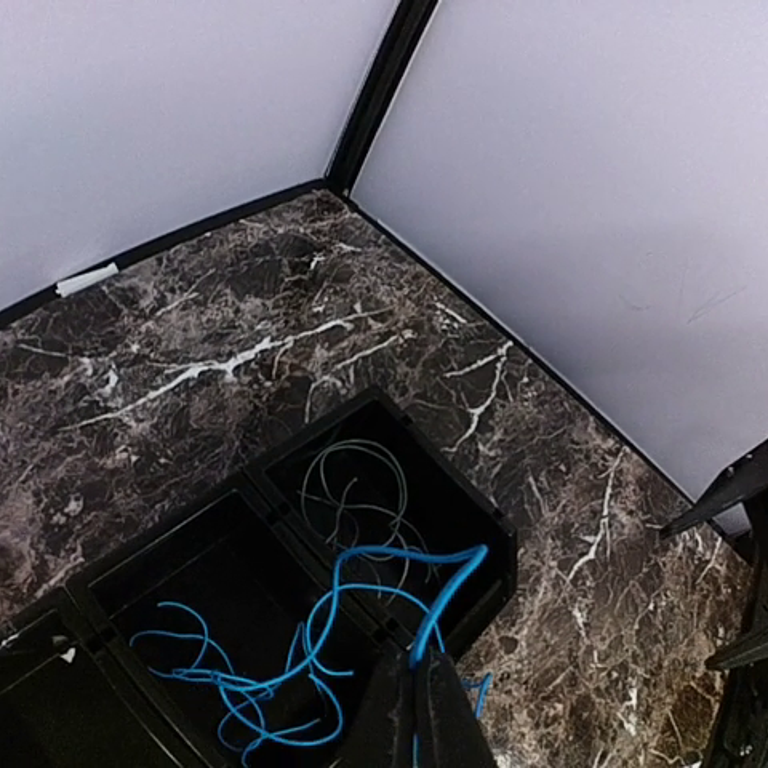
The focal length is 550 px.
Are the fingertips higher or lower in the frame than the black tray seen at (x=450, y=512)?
Lower.
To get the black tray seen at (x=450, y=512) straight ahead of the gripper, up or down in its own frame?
Down.
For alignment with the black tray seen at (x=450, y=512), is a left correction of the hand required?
no
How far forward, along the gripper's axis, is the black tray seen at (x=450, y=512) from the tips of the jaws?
Approx. 0.246 meters.
